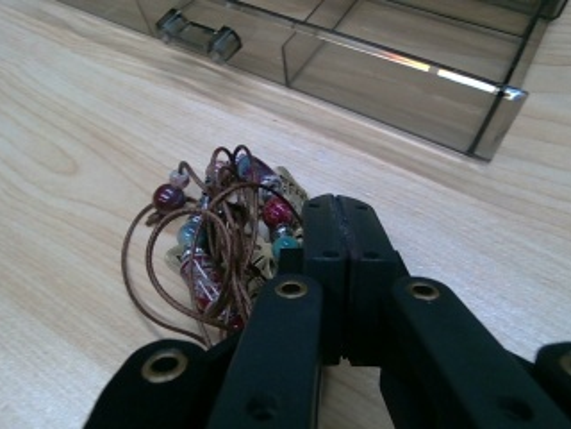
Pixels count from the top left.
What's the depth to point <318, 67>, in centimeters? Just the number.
13.5
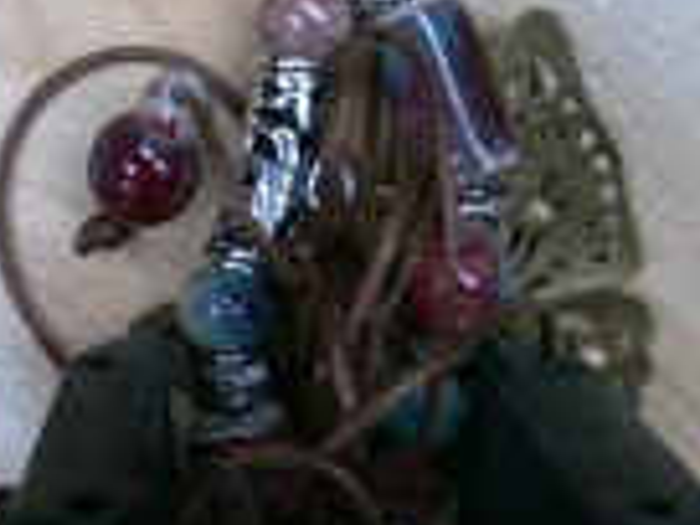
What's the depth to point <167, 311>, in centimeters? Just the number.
9.5
